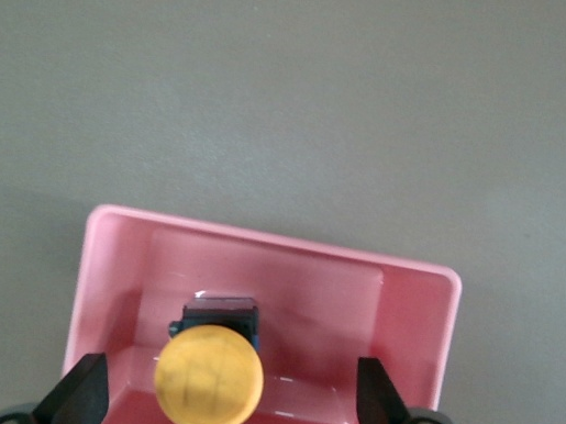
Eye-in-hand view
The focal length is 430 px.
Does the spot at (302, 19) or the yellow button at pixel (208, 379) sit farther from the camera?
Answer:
the spot at (302, 19)
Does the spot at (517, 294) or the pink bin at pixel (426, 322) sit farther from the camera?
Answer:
the spot at (517, 294)
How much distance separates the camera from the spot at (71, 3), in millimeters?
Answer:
222 millimeters
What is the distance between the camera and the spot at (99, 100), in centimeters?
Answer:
22.3 centimeters
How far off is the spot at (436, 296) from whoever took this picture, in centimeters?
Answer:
17.7 centimeters
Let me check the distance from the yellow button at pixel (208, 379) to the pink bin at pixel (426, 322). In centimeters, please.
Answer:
9.4 centimeters
